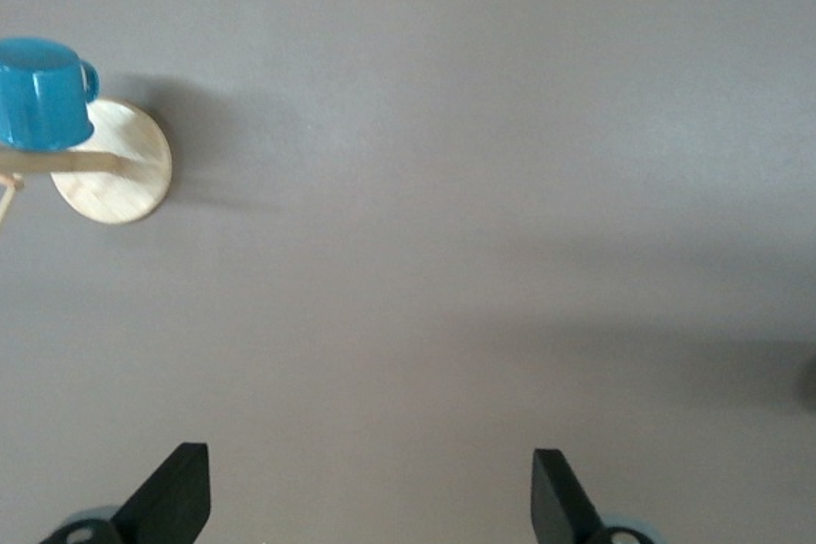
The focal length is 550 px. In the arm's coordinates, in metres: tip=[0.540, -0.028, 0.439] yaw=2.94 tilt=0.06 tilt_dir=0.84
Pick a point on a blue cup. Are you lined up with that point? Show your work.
Blue cup: at (43, 87)
Going straight down, the gripper lands at: (409, 271)
Offset right in the picture ≈ -0.279 m
Offset up in the picture ≈ 0.174 m
Picture right, in the arm's axes = (cos(yaw), sin(yaw)) = (cos(2.94), sin(2.94)) = (-0.980, 0.200)
Picture up, in the arm's axes = (-sin(yaw), cos(yaw)) = (-0.200, -0.980)
Move = offset right × picture right + offset up × picture up = -0.279 × (-0.980, 0.200) + 0.174 × (-0.200, -0.980) = (0.239, -0.226) m
Goal = tip + move = (0.540, -0.028) + (0.239, -0.226) = (0.779, -0.254) m
Distance to move = √(0.239² + (-0.226)²) = 0.329 m
Lined up (within 0.02 m)? 0.329 ≥ 0.02, so no
